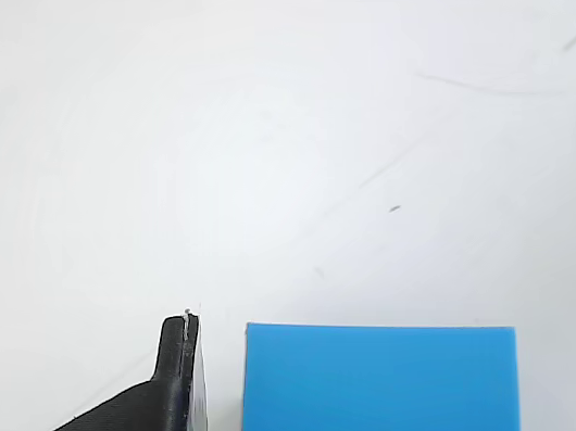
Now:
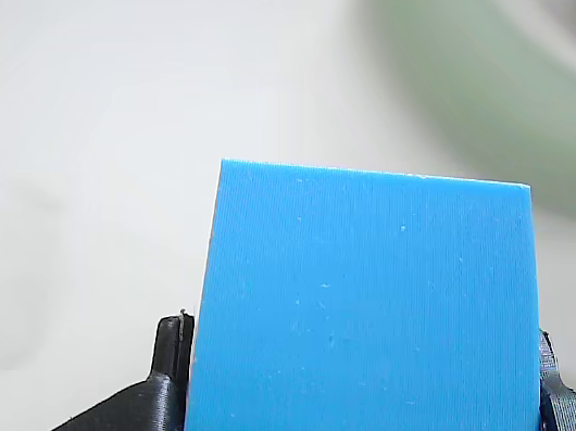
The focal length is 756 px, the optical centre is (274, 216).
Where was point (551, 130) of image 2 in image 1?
out of view
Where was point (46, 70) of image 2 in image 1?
out of view
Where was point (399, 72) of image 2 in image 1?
out of view
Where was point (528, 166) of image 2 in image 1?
out of view
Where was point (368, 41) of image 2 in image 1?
out of view
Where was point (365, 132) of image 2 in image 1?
out of view
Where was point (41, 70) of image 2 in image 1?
out of view
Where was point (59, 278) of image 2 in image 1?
out of view
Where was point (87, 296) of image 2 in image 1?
out of view
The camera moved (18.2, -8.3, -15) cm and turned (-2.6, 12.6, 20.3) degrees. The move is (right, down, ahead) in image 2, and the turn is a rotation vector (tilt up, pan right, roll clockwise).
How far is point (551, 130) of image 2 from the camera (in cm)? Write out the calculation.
Match in image 1: out of view, so can't triangulate
Depth by eye ~ 40.6 cm
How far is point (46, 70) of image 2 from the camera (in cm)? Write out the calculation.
Match in image 1: out of view, so can't triangulate
Depth by eye ~ 41.0 cm
